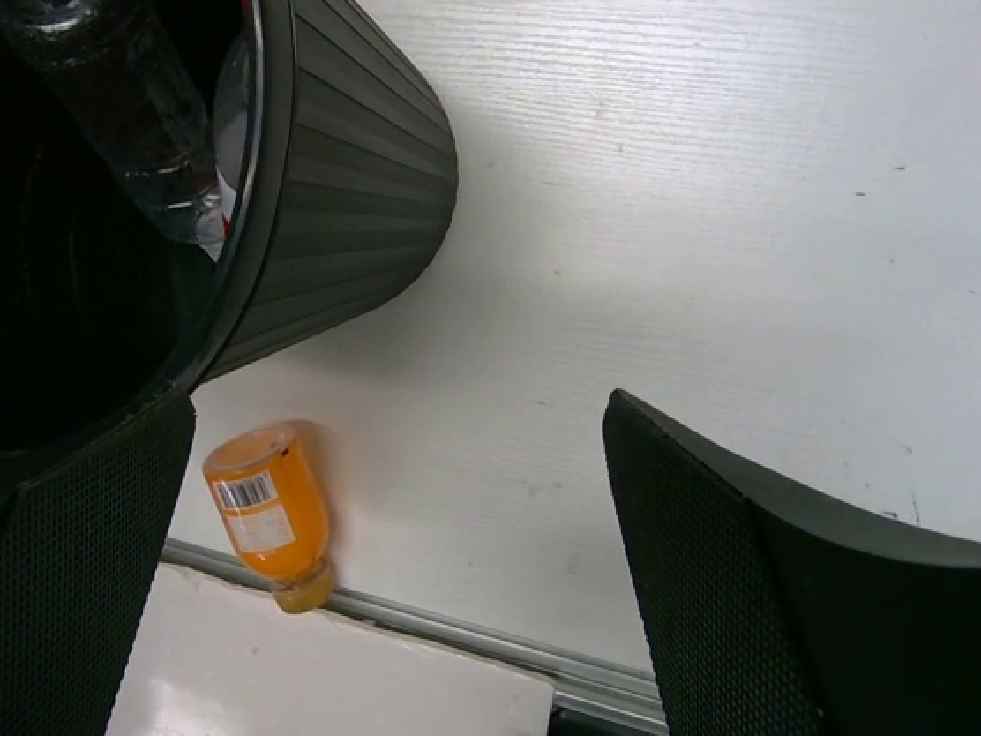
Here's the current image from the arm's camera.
Operator: What's the depth to the orange bottle? Roughly is fine.
Robot: approximately 422 millimetres
Operator: the orange bottle how wide
Roughly is fine.
Robot: approximately 66 millimetres
Operator: Can you estimate how long the orange bottle is? Roughly is fine.
Robot: approximately 122 millimetres
